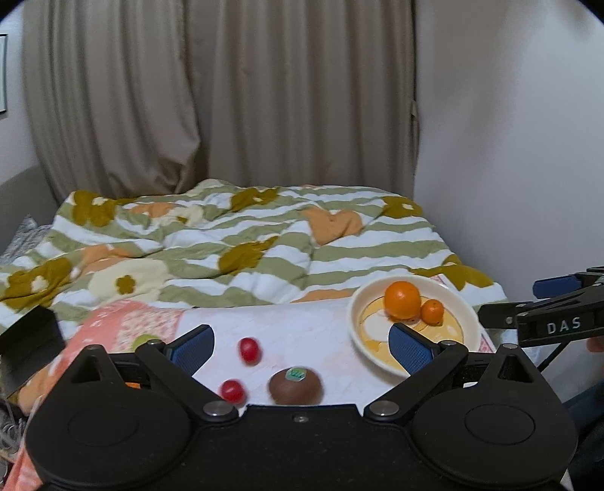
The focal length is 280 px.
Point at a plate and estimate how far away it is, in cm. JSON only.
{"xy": [357, 302], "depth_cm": 40.6}
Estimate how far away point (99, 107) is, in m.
0.983
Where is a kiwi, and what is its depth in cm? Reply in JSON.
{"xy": [296, 385], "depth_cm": 28.6}
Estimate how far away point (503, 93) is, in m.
0.620
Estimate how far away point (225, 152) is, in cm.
133.9
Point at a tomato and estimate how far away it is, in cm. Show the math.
Location: (249, 349)
Edges: (238, 353), (261, 349)
Size in the image = √((261 - 238)² + (353 - 349)²) = 23 px
Physical size ≈ 3.0 cm
Depth = focal length · physical size / size in the image = 280 · 3.0 / 23 = 36.5 cm
